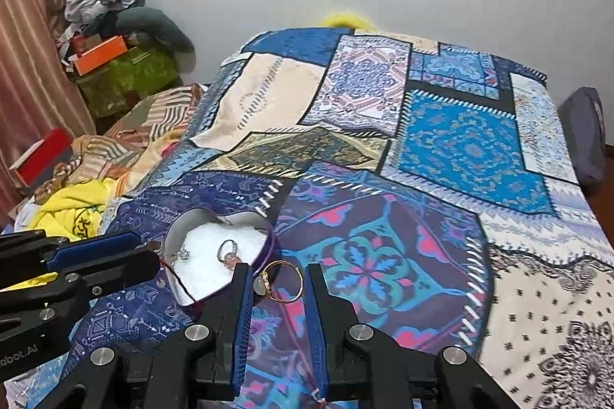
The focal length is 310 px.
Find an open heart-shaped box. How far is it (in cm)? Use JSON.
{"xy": [269, 239], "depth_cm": 24.3}
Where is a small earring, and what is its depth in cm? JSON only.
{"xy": [182, 253], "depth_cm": 26.5}
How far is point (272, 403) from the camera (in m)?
0.185
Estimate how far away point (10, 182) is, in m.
1.291
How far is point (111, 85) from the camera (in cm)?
138.9
